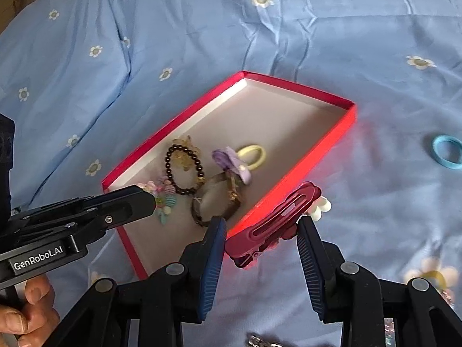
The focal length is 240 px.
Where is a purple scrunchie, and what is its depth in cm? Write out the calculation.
Pixel: (226, 158)
Endpoints: (217, 149), (249, 181)
Size in the image = sqrt((249 - 217)^2 + (181 - 149)^2) = 45 px
Actual size ≈ 4.8 cm
Distance from the camera = focal length * actual size / size in the image = 240 * 4.8 / 45 = 25.6 cm
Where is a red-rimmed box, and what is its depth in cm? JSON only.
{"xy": [295, 121], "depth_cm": 30.6}
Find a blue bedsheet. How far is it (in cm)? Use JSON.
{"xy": [443, 29], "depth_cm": 27.7}
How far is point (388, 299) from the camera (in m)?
0.063
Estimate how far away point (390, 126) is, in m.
0.242
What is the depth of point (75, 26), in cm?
60.0
